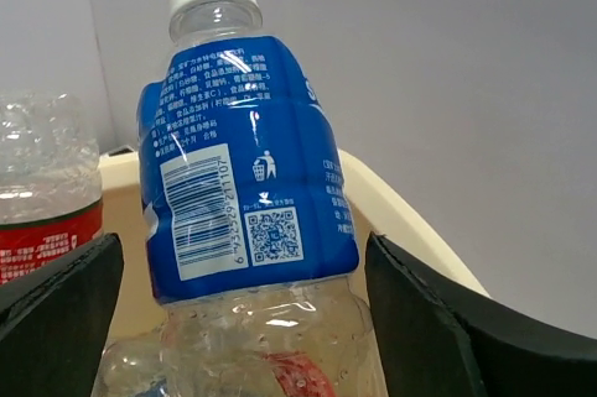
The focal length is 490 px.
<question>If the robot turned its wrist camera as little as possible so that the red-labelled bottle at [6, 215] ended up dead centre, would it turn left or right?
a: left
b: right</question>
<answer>a</answer>
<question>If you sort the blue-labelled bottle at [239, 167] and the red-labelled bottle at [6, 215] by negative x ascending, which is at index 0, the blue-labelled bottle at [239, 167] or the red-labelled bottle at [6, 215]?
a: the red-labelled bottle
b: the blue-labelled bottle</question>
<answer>b</answer>
